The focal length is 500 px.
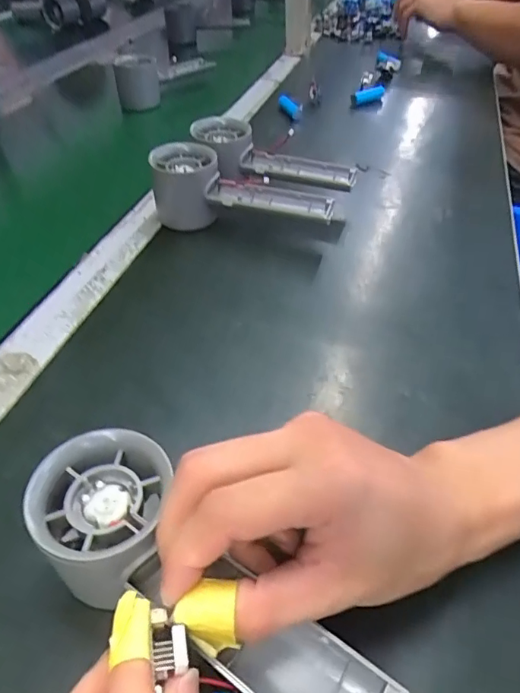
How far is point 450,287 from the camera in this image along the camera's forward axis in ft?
1.29

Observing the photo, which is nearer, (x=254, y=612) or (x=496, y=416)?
(x=254, y=612)

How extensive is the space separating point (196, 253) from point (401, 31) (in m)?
0.67

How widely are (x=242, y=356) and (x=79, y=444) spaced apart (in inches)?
5.47

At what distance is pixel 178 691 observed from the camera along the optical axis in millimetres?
162

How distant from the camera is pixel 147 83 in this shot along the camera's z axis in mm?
656

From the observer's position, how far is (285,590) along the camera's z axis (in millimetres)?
177

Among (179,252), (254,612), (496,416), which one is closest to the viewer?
(254,612)

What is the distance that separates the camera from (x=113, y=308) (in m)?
0.37

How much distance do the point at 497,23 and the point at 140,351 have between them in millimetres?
735

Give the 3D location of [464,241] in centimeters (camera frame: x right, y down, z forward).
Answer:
(18.0, -9.3, 44.0)

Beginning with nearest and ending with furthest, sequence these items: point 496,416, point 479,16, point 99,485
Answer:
point 99,485 → point 496,416 → point 479,16

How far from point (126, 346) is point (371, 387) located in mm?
165

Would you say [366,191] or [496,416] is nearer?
[496,416]

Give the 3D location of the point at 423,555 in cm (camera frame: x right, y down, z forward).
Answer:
(6.2, 7.9, 19.0)

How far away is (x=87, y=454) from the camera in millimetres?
216

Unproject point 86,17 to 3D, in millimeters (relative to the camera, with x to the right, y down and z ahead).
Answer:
(-365, -690, 1050)

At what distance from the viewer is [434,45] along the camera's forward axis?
84.0 centimetres

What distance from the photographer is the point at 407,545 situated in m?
0.18

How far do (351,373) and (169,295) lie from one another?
147 millimetres

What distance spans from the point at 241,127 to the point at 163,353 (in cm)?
25.4

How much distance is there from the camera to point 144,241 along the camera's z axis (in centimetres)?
42.9

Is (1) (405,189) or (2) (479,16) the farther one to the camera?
(2) (479,16)
